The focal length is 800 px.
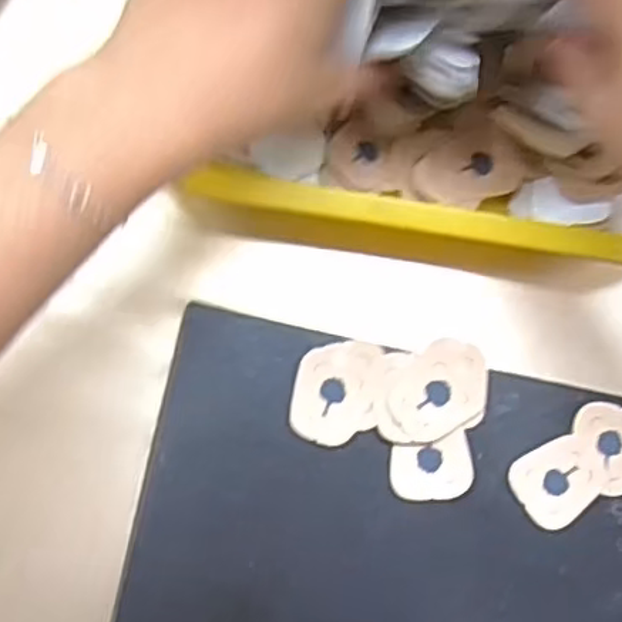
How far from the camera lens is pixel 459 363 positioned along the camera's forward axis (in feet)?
1.138

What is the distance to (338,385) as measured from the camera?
0.346 metres

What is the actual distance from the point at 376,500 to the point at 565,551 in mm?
86

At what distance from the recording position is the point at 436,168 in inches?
14.57

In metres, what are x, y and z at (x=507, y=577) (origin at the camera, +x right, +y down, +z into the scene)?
(0.084, 0.114, 0.344)

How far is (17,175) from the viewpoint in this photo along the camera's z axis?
24.0 centimetres

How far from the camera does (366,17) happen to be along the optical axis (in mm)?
292

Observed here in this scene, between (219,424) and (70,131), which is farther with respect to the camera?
(219,424)

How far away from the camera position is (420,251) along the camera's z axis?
1.291ft

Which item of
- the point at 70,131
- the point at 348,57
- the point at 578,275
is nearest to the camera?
the point at 70,131

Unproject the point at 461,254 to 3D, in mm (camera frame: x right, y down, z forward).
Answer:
(75, -28, 393)

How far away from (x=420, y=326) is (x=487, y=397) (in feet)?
0.233

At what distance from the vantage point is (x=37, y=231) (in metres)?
0.238

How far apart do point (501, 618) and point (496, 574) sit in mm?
18

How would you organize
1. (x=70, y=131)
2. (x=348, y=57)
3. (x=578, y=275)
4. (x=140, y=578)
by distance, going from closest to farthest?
(x=70, y=131), (x=348, y=57), (x=140, y=578), (x=578, y=275)

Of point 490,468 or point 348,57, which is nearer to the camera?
point 348,57

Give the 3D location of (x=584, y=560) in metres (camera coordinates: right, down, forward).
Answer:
(0.119, 0.109, 0.348)

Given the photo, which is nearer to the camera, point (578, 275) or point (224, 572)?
point (224, 572)

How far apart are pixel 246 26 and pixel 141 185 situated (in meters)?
0.062

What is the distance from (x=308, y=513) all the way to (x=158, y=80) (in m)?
0.189

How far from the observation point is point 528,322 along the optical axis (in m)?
0.395

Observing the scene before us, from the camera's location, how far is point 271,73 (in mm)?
262

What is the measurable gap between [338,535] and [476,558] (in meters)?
0.060
